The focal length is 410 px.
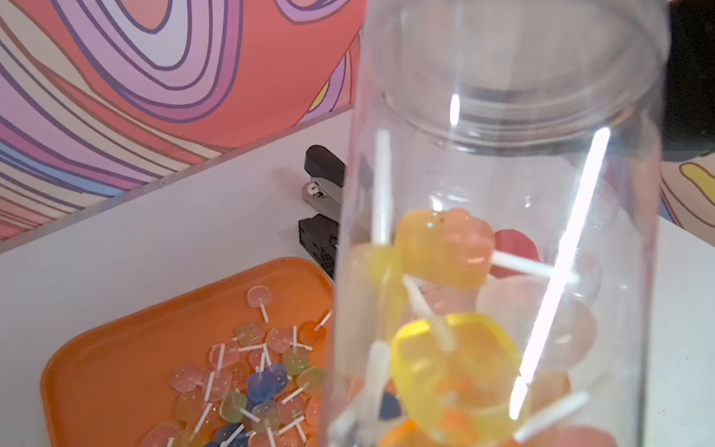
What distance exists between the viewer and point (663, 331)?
0.392 m

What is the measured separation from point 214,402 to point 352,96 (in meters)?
0.527

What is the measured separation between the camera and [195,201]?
508 mm

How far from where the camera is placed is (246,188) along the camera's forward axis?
1.736 feet

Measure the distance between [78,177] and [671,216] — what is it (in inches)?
31.39

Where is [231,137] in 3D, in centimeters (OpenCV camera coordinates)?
(-15.9, -10.3, 60.7)

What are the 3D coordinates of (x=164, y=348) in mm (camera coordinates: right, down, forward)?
(-155, 100, 369)

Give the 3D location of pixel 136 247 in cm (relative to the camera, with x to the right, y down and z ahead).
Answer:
(-21.1, 2.7, 45.5)

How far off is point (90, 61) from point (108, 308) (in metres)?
0.226

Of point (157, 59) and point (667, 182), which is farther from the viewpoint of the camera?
point (667, 182)

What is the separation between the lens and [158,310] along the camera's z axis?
39.2cm

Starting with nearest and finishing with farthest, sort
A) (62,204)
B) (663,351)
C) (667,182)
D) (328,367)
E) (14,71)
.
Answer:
(328,367), (663,351), (14,71), (62,204), (667,182)

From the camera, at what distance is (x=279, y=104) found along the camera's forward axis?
0.636 m

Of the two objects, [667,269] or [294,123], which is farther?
[294,123]

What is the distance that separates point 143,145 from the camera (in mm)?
535

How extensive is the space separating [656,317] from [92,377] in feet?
1.793

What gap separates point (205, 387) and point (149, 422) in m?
0.041

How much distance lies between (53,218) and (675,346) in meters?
0.680

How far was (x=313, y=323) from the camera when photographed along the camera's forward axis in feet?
1.265

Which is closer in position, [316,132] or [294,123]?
[316,132]

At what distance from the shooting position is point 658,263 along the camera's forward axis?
46.9 centimetres

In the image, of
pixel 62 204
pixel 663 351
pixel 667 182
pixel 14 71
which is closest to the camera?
pixel 663 351

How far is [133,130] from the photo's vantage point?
521mm
